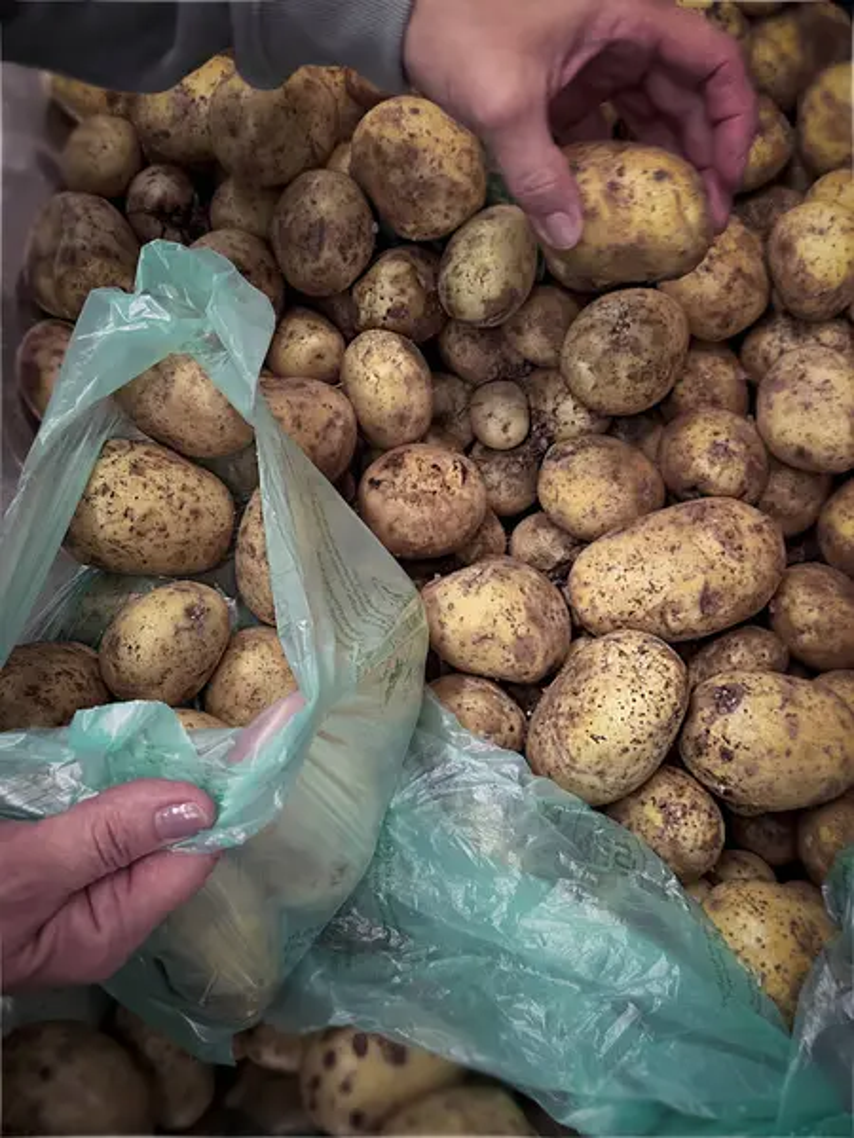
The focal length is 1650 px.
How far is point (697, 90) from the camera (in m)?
0.702
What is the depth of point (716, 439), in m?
0.730
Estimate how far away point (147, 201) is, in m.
0.793
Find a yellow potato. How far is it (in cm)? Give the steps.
Position in the image: (680, 571)
Edges: (570, 598), (782, 547)
Apparent size = √((782 - 570)² + (598 - 547)²) = 218 px
Real size ≈ 9.2 cm
Distance = focal length × real size / apparent size = 1650 × 9.2 / 218 = 69.6 cm
